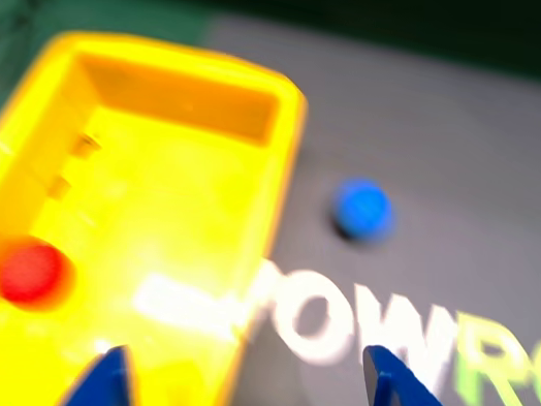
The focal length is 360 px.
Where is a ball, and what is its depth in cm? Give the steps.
Location: (30, 271)
Endpoints: (30, 244), (30, 303)
Apparent span = 303 - 244 = 59 px
Actual span ≈ 3.0 cm
Depth = focal length · actual span / apparent span = 360 · 3.0 / 59 = 18.3 cm
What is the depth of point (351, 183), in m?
0.226
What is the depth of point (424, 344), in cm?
18.7
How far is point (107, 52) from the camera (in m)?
0.199
